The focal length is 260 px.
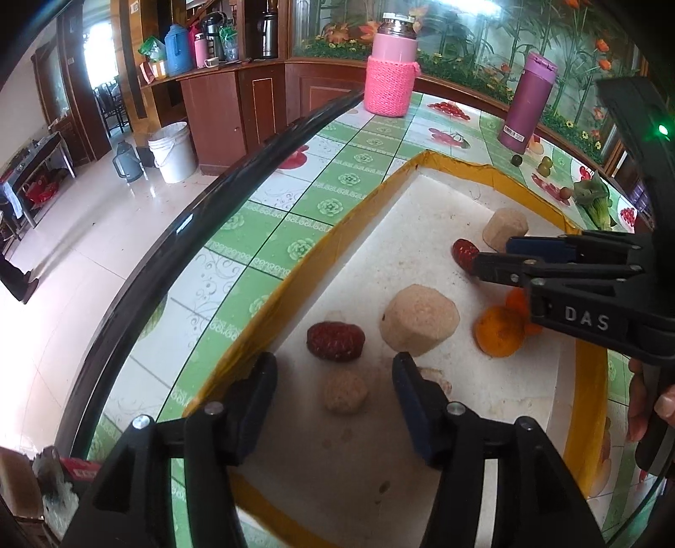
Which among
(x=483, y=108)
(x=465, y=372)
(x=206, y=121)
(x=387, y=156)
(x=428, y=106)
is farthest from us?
(x=206, y=121)

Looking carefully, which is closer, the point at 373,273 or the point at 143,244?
the point at 373,273

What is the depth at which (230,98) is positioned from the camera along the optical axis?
97.9 cm

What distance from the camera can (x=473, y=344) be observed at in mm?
145

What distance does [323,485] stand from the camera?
9.9 cm

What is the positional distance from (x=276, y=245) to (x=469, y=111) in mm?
544

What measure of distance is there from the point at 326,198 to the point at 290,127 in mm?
156

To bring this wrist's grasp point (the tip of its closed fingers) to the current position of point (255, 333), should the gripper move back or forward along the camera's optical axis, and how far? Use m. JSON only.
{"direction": "back", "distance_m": 0.025}

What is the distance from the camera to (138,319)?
0.134 m

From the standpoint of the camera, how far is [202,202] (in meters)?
0.193

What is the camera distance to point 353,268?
16.9 cm

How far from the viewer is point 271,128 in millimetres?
1215

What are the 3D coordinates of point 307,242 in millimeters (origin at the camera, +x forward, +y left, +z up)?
(183, 18, 34)

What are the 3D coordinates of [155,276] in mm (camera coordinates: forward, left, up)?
(150, 124, 10)

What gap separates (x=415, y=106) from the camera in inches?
15.89

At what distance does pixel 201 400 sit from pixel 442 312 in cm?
11.9

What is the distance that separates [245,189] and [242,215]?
3.3 cm

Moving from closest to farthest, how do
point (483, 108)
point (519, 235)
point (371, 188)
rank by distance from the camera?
point (519, 235), point (371, 188), point (483, 108)

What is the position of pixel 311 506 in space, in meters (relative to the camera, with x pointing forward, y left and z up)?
(0.092, 0.010, -0.103)

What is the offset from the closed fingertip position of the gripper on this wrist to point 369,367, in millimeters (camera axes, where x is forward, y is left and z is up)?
(4, -20, -7)

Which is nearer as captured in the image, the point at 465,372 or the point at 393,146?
the point at 465,372

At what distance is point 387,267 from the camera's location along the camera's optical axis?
0.564 ft

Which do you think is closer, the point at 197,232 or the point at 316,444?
the point at 316,444

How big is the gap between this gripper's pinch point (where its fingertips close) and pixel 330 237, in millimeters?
62

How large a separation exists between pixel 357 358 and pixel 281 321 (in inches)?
1.72

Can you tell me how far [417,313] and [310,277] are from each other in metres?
0.057

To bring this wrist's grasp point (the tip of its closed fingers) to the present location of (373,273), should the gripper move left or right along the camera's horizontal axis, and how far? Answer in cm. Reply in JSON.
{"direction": "right", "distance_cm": 2.7}
